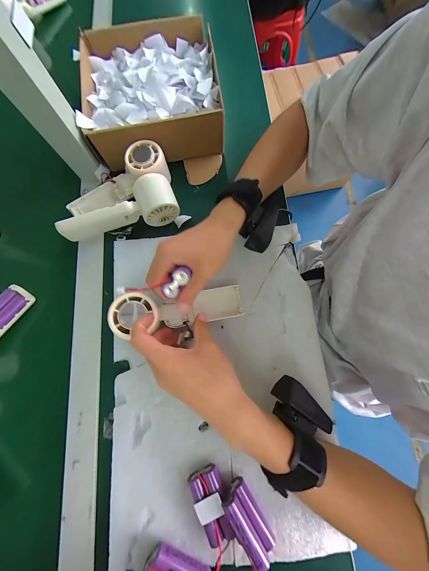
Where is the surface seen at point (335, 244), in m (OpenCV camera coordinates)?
(0.207, -0.070, 0.357)

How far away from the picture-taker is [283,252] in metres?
0.317

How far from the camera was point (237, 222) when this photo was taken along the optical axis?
9.70 inches

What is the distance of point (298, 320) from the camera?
11.27 inches

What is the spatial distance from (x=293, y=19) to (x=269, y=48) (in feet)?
1.401

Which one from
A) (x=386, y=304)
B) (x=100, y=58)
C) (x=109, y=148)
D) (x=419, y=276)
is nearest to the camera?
(x=419, y=276)

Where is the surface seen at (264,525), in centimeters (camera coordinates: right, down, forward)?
(5.6, 26.9, 23.3)

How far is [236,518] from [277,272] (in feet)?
0.934

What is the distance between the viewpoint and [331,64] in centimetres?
99.1

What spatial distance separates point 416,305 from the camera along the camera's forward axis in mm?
189

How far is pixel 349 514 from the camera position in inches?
7.33

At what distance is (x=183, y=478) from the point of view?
253 millimetres

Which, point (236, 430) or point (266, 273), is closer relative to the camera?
point (236, 430)

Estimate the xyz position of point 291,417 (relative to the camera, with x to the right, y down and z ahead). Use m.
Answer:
(0.082, 0.139, 0.221)

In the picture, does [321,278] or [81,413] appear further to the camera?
[321,278]

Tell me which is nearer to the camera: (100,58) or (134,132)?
(134,132)

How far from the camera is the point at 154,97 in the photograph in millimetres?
302

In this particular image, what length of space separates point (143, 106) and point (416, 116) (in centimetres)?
32.3

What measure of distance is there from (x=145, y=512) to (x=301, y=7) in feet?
5.362

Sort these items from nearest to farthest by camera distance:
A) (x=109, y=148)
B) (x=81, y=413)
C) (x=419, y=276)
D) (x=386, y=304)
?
(x=419, y=276) → (x=386, y=304) → (x=81, y=413) → (x=109, y=148)

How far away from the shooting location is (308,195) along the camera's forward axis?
1.135m

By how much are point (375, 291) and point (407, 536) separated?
0.709 ft

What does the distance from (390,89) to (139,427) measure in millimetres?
451
